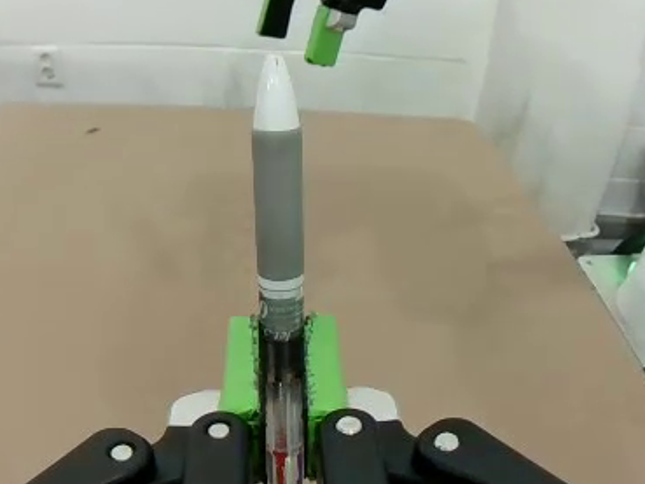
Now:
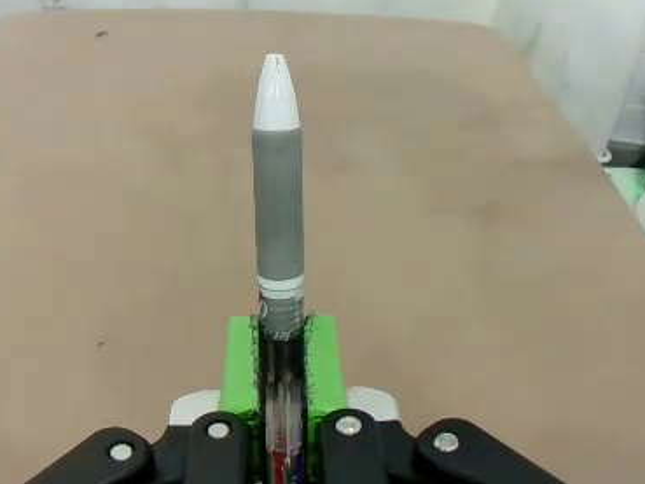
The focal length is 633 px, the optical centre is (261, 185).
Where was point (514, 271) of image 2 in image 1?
[487, 375]
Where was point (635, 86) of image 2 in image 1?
[622, 159]
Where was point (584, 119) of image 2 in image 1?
[570, 194]
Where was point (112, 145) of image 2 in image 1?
[103, 249]
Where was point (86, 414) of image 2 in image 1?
out of view
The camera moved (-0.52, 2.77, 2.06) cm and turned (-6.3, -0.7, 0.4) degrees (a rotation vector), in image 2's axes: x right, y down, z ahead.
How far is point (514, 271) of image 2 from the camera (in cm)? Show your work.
Same point in image 1: (487, 375)
Lens distortion: too large to triangulate
Depth ≈ 38.5 cm
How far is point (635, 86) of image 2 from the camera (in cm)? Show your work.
Same point in image 1: (622, 159)
Lens distortion: too large to triangulate
Depth ≈ 178.6 cm
